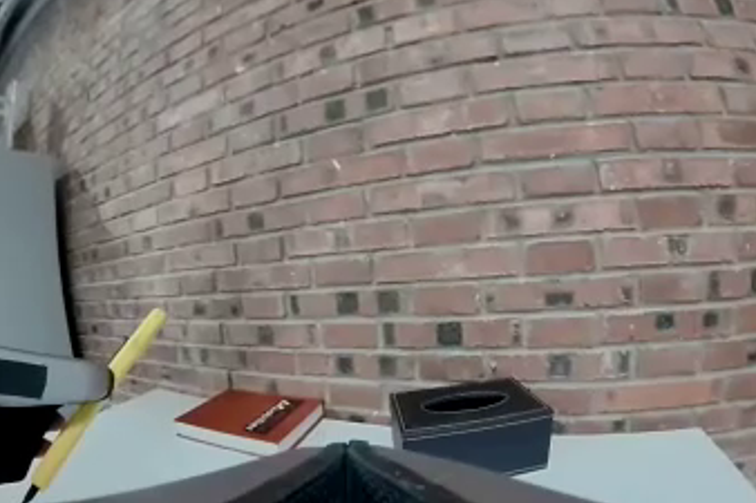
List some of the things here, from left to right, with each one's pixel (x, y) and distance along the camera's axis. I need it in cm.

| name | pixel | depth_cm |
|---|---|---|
| red book | [240, 421] | 56.2 |
| black tissue box | [497, 425] | 37.9 |

